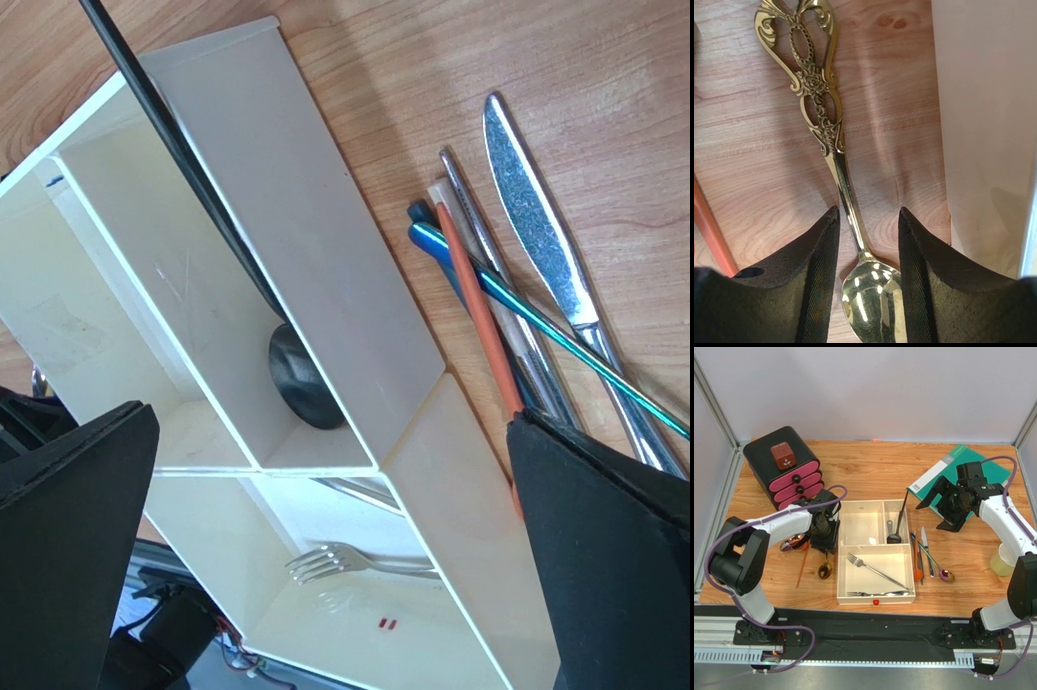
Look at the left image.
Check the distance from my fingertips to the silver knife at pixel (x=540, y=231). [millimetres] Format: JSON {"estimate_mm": 123}
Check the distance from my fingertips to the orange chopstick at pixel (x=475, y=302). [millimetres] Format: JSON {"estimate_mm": 116}
